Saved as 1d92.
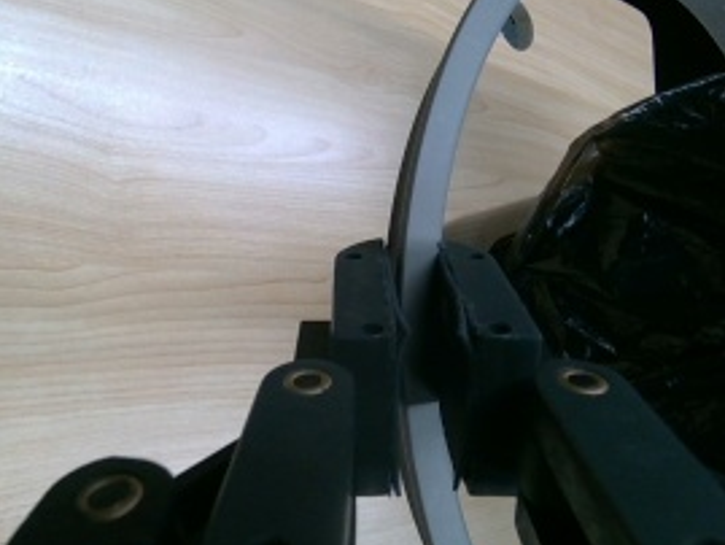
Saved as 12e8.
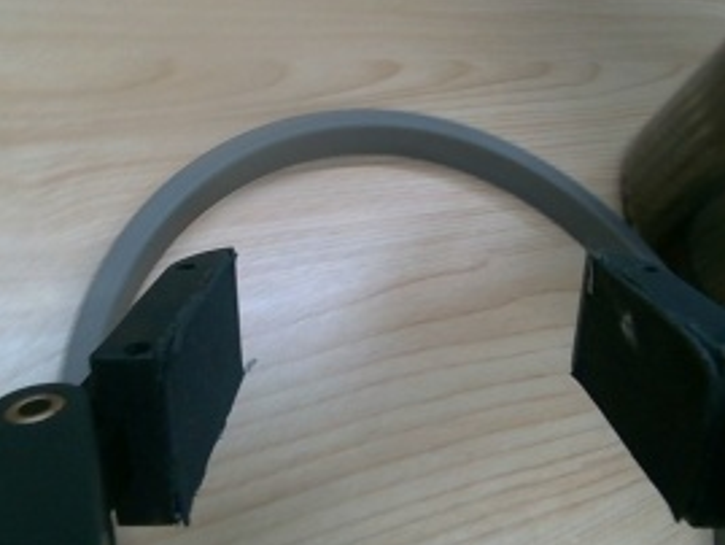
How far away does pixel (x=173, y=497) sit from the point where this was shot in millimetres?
approx. 73 mm
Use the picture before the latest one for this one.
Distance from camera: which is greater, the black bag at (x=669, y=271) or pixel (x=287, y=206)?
pixel (x=287, y=206)
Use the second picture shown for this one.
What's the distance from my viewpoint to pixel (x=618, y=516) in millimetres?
approx. 178 mm
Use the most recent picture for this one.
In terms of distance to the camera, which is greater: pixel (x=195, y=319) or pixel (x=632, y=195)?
pixel (x=632, y=195)
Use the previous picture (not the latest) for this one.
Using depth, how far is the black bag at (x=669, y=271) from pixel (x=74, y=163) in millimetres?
approx. 299 mm
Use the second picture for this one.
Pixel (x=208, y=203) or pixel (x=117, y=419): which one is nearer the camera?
pixel (x=117, y=419)
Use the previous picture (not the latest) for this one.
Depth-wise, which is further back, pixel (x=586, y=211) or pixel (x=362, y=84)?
pixel (x=362, y=84)
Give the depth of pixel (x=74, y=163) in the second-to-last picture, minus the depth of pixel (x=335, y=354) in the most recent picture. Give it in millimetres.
136 mm
